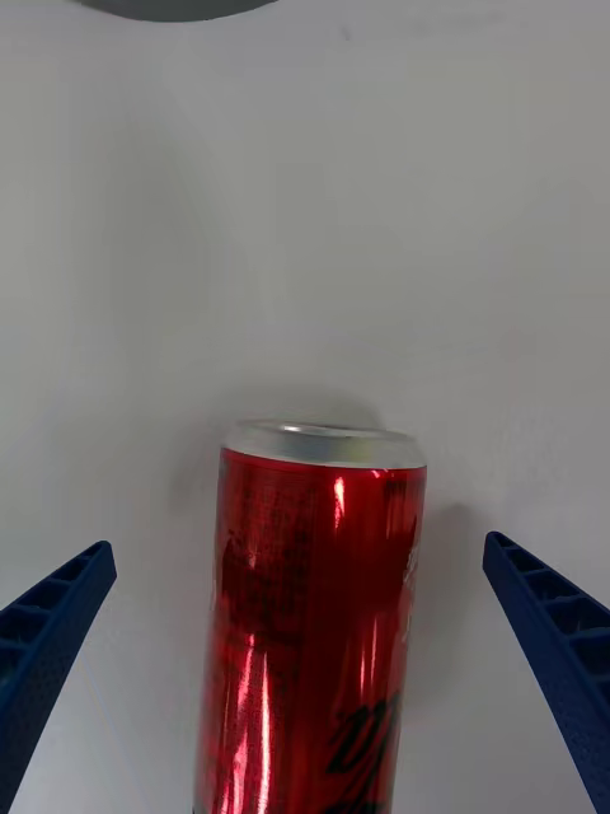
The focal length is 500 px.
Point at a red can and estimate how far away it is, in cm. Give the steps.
Pixel: (318, 611)
Edges: (211, 614), (408, 629)
Span in pixels = sqrt((408 - 211)^2 + (629 - 614)^2) = 198 px
Actual span: about 4.6 cm
Depth = focal length * actual span / span in pixels = 500 * 4.6 / 198 = 11.6 cm
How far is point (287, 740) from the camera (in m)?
0.107
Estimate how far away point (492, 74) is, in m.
0.148
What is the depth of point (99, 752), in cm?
15.7
